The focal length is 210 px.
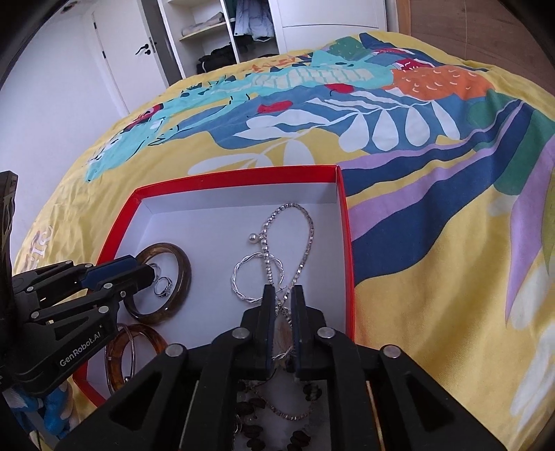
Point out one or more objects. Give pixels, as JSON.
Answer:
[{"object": "silver chain", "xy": [312, 236]}]

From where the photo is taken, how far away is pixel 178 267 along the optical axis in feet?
0.512

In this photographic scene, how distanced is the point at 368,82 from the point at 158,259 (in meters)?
0.503

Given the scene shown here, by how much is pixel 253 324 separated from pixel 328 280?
68mm

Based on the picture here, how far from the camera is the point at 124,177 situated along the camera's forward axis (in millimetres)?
295

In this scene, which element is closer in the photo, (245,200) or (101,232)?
(245,200)

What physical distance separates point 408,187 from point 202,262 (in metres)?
0.188

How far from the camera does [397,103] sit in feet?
0.857

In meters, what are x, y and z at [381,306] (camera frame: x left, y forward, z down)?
(-0.061, 0.117, 0.043)

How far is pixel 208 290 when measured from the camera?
0.149m

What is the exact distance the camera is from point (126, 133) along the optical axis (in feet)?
1.667

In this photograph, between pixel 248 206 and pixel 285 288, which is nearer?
pixel 285 288

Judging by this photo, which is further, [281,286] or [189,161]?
[189,161]

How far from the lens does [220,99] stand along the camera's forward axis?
41.0cm

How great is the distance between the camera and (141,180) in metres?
0.268

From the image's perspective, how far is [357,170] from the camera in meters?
0.186

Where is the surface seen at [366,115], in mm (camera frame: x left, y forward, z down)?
(-118, 247, -169)

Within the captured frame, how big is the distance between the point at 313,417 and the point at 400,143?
0.267 meters
